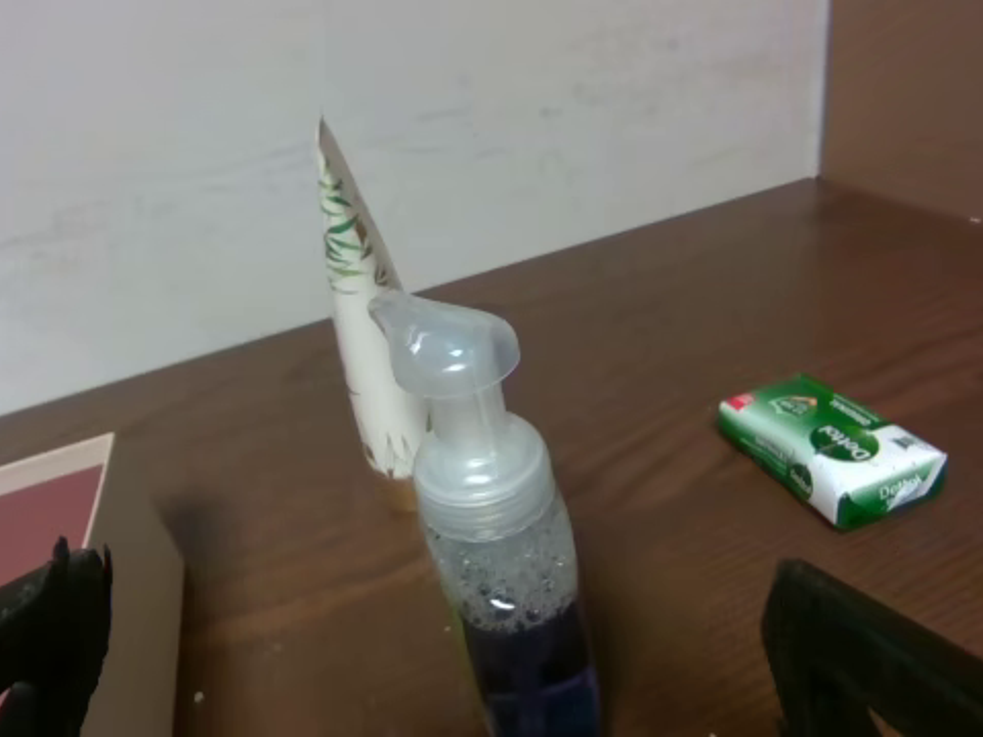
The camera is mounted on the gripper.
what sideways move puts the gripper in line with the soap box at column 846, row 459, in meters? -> right by 0.186 m
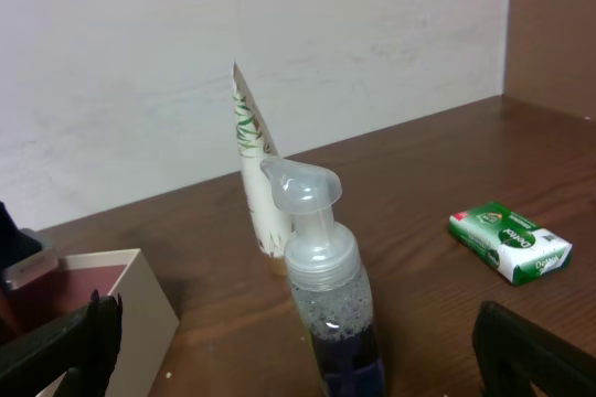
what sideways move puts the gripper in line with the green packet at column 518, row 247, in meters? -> right by 0.186 m
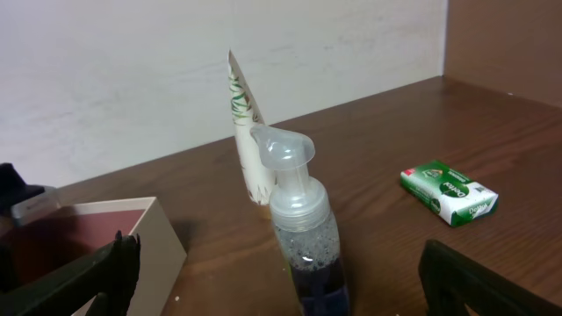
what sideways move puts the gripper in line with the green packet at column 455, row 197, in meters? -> right by 0.186 m
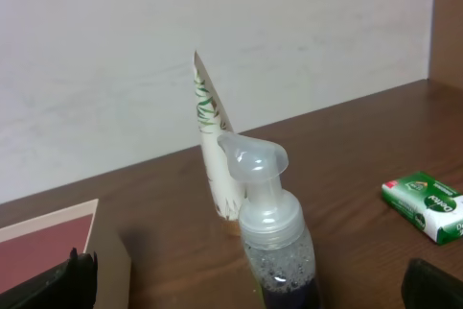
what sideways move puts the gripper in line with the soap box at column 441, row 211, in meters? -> right by 0.186 m
